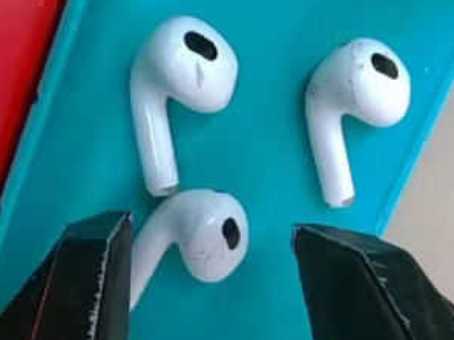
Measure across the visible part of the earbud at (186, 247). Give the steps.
Real size ~ 1.6 cm
Endpoints: (173, 197), (194, 278)
Size in pixels = sqrt((194 - 173)**2 + (278 - 197)**2) = 84 px
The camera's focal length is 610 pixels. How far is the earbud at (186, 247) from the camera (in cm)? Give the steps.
Depth = focal length * real size / size in pixels = 610 * 1.6 / 84 = 11.6 cm
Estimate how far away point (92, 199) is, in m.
0.113
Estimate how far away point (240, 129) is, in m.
0.115
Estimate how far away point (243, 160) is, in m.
0.117
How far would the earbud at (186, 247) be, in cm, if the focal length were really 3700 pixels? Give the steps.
Depth = focal length * real size / size in pixels = 3700 * 1.6 / 84 = 70.5 cm
